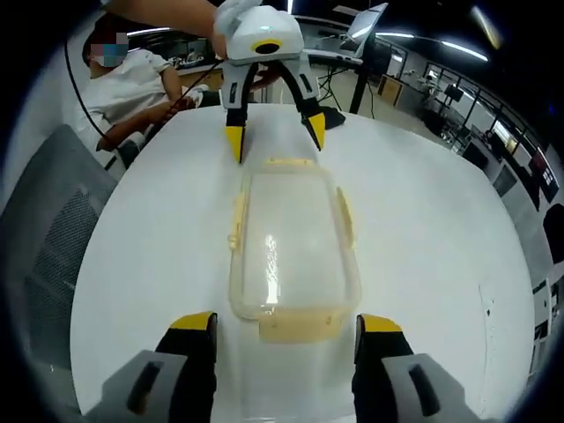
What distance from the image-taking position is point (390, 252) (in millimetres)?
177

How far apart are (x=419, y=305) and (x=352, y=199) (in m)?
0.15

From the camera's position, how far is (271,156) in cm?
25.1

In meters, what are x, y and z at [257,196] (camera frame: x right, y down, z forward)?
(-0.028, -0.031, 0.205)

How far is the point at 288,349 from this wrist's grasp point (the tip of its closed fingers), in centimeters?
4.3

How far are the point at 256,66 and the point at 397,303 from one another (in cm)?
30.4

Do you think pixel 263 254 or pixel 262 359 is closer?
pixel 262 359

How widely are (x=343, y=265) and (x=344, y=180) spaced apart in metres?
0.12

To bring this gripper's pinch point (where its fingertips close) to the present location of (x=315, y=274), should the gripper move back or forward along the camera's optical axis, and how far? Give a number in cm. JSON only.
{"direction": "forward", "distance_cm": 3.0}

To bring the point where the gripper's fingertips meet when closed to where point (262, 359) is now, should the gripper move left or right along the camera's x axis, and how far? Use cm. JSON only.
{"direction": "left", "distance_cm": 2.8}

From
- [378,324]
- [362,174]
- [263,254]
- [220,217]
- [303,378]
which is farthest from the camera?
[362,174]

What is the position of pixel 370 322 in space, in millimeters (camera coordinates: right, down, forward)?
(50, 56, 88)

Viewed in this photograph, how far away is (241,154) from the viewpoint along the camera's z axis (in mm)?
220

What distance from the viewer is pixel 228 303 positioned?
140mm

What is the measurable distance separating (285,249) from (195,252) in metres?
0.09

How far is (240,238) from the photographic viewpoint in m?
0.17

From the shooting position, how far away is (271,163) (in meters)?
0.24

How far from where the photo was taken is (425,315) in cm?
13.5

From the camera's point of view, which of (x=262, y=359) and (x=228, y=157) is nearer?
(x=262, y=359)

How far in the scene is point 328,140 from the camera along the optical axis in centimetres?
29.2

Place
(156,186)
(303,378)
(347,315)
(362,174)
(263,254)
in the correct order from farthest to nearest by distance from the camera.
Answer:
1. (362,174)
2. (156,186)
3. (263,254)
4. (347,315)
5. (303,378)

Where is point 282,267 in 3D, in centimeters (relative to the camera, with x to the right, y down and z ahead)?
(-0.1, 3.7, 16.0)

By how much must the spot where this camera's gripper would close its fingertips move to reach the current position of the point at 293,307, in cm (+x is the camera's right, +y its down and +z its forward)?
(-0.3, 1.2, 1.2)

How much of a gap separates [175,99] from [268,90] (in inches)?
46.82

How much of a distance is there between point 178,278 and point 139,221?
0.10 m

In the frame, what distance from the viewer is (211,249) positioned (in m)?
0.17

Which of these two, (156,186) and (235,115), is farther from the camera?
(156,186)
